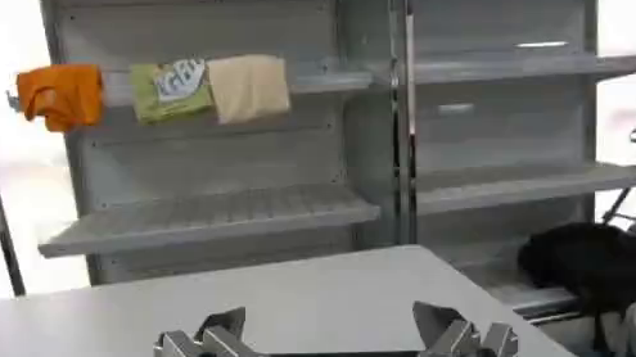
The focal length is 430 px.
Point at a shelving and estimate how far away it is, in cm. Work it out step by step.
Position in the image: (247, 212)
Opposite edges: (58, 235), (361, 200)
Size in the image = √((361 - 58)² + (235 - 200)²) = 305 px
Physical size ≈ 86.7 cm
Distance from the camera = focal length · physical size / size in the image = 430 · 86.7 / 305 = 122.2 cm
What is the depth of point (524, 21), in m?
1.579
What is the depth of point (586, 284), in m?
1.258
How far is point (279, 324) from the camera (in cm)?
46.1
